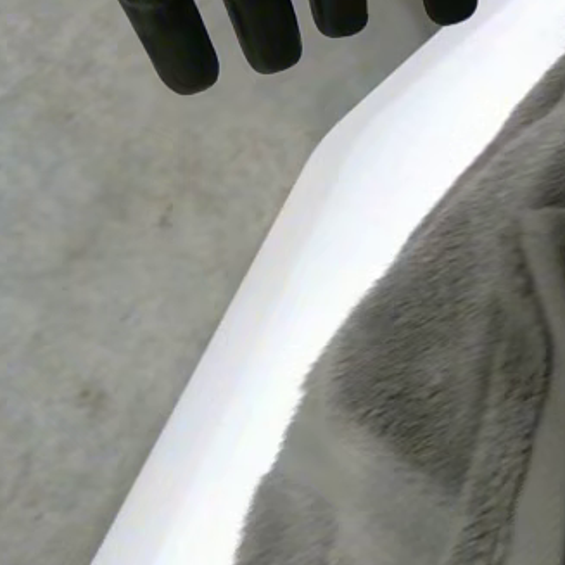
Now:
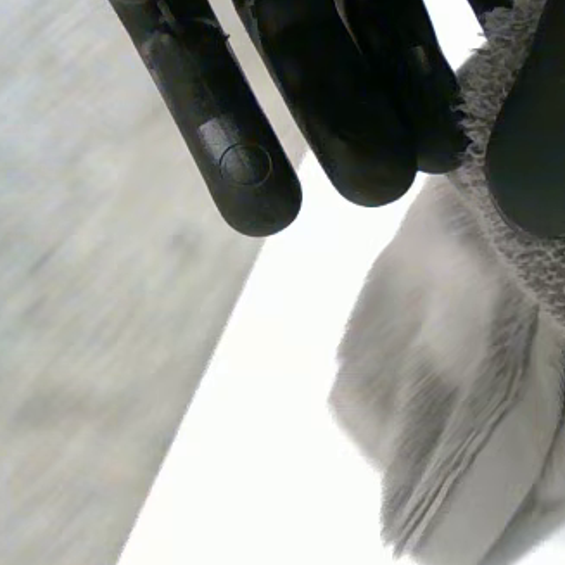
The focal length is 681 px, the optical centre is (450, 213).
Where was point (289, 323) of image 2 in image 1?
[189, 507]
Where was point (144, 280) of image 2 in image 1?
[43, 439]
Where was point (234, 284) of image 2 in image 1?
[145, 439]
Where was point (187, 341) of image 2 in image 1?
[85, 507]
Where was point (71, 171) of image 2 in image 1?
out of view
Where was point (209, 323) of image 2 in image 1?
[113, 486]
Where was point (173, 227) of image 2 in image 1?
[83, 378]
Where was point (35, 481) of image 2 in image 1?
out of view
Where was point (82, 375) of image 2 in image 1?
out of view
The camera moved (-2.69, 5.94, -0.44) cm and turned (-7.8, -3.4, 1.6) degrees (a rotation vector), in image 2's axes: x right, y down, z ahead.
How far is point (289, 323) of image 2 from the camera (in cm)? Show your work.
Same point in image 1: (189, 507)
Lens distortion: small
With the camera's turn undone = (189, 507) rotated by (7.8, 3.4, -1.6) degrees = (252, 404)
Shift in y = 404 - 323 = 81 px
Pixels from centre = 404 - 213 = 191 px
Depth = (focal length × move down - pixels from centre × move ahead) / shift = (681 × 5.94 - 191 × (-0.44)) / 81 = (4045.14 - (-84.04)) / 81 = 4129.18 / 81 = 51.0 cm
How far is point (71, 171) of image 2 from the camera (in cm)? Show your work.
Same point in image 1: out of view, so can't triangulate
Depth by eye ≈ 61.5 cm
